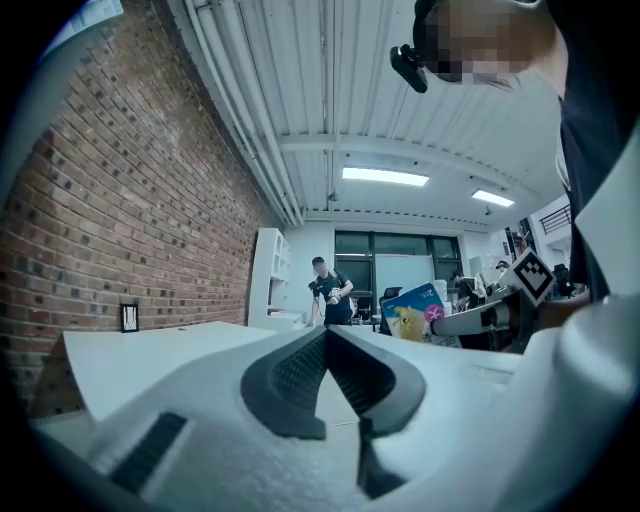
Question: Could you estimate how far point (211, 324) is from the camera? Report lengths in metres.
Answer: 1.04 m

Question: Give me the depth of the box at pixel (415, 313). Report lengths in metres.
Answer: 0.19 m

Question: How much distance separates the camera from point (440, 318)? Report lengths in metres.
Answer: 0.17 m

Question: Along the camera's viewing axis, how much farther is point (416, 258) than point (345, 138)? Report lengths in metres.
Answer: 1.96 m

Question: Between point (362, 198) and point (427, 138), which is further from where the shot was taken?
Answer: Point (362, 198)

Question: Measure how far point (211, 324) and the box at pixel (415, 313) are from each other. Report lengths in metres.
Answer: 1.49 m

